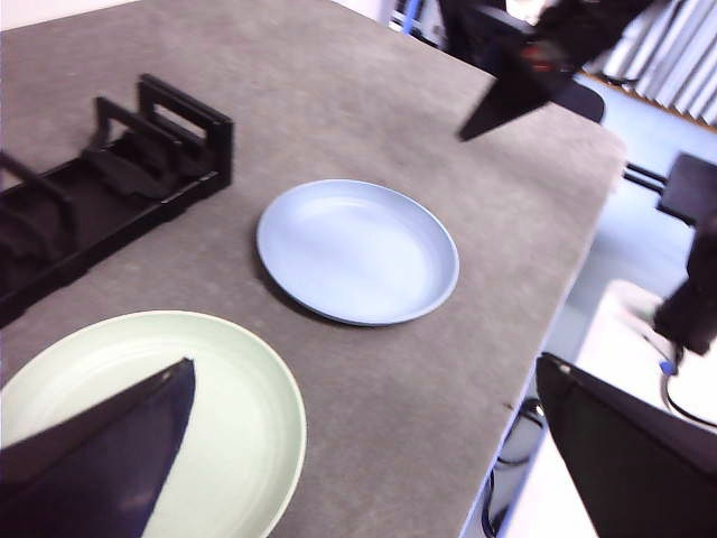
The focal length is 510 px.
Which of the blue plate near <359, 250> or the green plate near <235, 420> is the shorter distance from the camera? The green plate
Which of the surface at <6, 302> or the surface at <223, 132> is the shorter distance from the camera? The surface at <6, 302>
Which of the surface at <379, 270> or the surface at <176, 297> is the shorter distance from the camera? The surface at <176, 297>
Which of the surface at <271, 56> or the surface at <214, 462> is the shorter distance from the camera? The surface at <214, 462>
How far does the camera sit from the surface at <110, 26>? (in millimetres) 741mm
